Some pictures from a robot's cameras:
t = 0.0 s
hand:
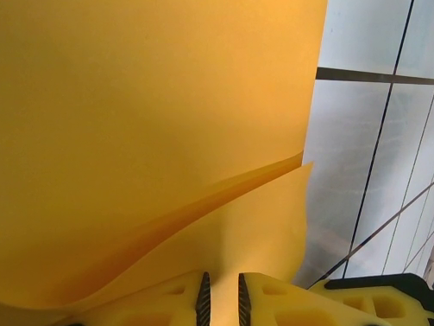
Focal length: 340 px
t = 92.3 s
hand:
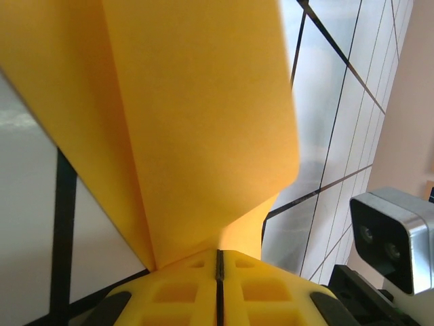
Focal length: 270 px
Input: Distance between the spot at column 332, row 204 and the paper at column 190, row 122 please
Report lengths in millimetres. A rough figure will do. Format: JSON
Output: {"estimate_mm": 255}
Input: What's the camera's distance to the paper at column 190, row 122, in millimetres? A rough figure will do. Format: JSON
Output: {"estimate_mm": 68}
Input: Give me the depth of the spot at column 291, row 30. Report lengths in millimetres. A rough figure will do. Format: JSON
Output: {"estimate_mm": 114}
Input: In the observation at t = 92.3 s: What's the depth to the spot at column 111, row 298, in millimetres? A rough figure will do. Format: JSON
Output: {"estimate_mm": 61}
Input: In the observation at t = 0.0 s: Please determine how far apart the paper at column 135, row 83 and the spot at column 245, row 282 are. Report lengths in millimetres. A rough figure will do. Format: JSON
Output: {"estimate_mm": 53}
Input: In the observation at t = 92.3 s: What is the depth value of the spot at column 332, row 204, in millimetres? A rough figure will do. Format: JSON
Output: {"estimate_mm": 281}
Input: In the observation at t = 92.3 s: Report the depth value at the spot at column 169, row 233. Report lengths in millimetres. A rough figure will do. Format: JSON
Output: {"estimate_mm": 74}
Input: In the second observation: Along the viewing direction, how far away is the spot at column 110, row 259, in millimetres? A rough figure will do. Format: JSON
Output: {"estimate_mm": 64}
